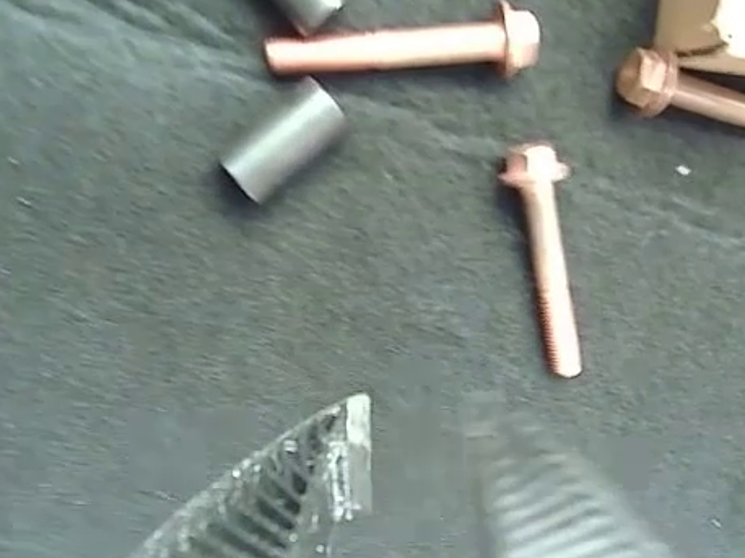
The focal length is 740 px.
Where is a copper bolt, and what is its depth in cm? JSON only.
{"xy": [532, 166], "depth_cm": 20.8}
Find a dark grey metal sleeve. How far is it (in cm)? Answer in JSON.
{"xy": [304, 126], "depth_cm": 19.0}
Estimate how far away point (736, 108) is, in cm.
22.0
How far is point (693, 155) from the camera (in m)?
0.226
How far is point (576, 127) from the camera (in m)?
0.215
